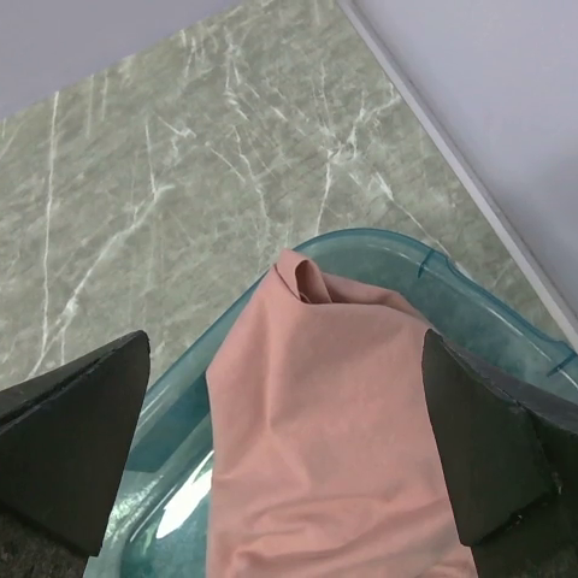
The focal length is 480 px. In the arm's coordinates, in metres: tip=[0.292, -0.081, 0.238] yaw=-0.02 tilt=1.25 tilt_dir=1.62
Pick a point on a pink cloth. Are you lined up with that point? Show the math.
Pink cloth: at (329, 487)
Spot straight below the gripper: (347, 407)
Error right in the picture ≈ -0.014 m
Error up in the picture ≈ -0.047 m
Picture right, in the arm's axes = (cos(yaw), sin(yaw)) = (cos(-0.02), sin(-0.02)) = (1.000, -0.020)
Picture up, in the arm's axes = (-sin(yaw), cos(yaw)) = (0.020, 1.000)
Move = error right × picture right + error up × picture up = -0.014 × (1.000, -0.020) + (-0.047) × (0.020, 1.000) = (-0.015, -0.047) m
Goal = tip + move = (0.292, -0.081) + (-0.015, -0.047) = (0.277, -0.128) m
Distance to move = √((-0.015)² + (-0.047)²) = 0.049 m
Lined up (within 0.02 m)? 0.049 ≥ 0.02, so no
